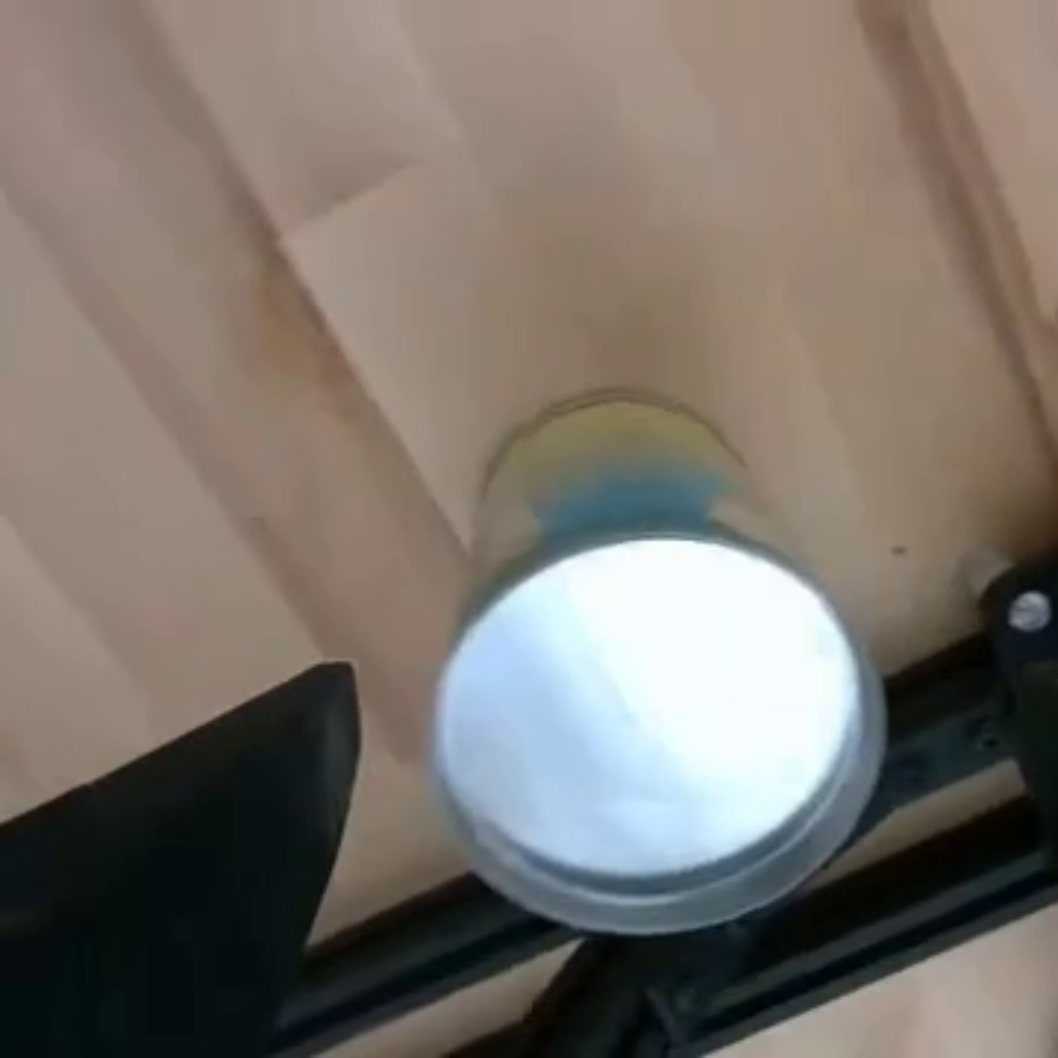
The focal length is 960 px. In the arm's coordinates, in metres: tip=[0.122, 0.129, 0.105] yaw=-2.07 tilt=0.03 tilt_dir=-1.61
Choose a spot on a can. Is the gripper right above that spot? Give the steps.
Can: at (659, 739)
Where the gripper would land: (681, 618)
Gap right in the image: about -0.002 m
Gap up in the image: about -0.018 m
Image right, in the arm's axes = (cos(yaw), sin(yaw)) = (cos(-2.07), sin(-2.07)) = (-0.479, -0.878)
Image up, in the arm's axes = (-sin(yaw), cos(yaw)) = (0.878, -0.479)
Move = gap right * image right + gap up * image up = -0.002 * (-0.479, -0.878) + (-0.018) * (0.878, -0.479) = (-0.015, 0.010) m
Target = tip + move = (0.122, 0.129) + (-0.015, 0.010) = (0.107, 0.139) m
Length of the move = sqrt((-0.015)^2 + 0.010^2) = 0.018 m
Lined up (within 0.02 m)? 0.018 < 0.02, so yes
